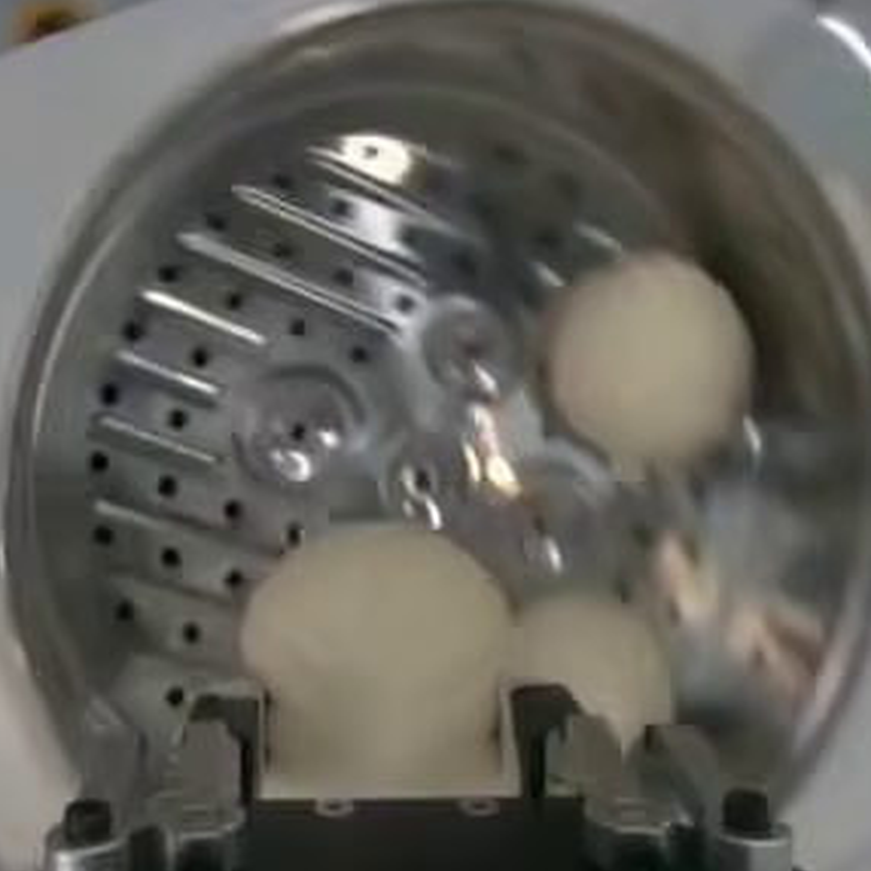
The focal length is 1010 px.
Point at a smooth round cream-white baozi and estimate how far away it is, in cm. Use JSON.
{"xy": [650, 354], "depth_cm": 35.4}
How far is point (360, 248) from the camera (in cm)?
35.8
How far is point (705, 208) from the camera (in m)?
0.357
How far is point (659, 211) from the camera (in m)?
0.371
